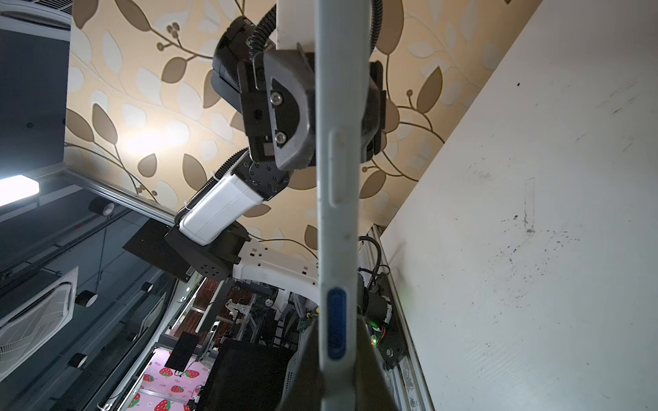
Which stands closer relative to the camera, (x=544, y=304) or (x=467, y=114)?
(x=544, y=304)

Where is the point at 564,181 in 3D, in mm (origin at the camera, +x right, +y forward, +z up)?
(303, 302, 24)

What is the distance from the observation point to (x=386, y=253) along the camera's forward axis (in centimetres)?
63.6

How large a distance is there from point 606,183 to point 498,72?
374 mm

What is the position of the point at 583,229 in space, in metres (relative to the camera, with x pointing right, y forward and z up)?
(0.284, 0.262, -0.031)

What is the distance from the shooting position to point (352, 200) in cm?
5.9

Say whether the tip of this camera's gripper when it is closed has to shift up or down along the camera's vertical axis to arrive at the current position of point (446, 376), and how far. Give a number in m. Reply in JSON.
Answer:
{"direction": "down", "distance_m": 0.188}

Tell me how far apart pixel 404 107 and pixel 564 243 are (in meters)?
0.479

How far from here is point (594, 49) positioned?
1.119 feet

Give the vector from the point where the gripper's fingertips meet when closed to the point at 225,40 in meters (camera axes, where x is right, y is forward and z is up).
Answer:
(-0.104, 0.124, 0.194)

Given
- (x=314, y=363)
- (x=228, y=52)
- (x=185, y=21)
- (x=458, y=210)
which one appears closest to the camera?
(x=314, y=363)

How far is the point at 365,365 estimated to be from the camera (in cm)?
6.9

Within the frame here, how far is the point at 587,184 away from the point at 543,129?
12.5 centimetres

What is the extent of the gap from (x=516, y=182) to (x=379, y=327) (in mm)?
351

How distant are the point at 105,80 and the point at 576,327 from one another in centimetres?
100.4

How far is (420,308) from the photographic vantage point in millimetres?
438

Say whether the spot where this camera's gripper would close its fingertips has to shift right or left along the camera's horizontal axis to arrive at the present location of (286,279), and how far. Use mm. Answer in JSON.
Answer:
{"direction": "left", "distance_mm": 95}

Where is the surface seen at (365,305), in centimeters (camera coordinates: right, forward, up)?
(6.6, 48.6, -20.5)

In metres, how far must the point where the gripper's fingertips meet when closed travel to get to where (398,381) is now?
0.412

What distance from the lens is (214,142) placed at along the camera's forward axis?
2.198ft

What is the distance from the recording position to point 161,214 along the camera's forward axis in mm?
742

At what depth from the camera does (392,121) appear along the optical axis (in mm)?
659

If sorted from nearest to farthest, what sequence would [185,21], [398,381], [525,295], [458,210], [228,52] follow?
[228,52] < [525,295] < [398,381] < [458,210] < [185,21]

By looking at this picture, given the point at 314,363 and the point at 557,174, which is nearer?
the point at 314,363

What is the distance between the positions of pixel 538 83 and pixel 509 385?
45.1 cm

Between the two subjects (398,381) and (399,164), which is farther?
(399,164)

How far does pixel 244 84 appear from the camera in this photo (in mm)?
181
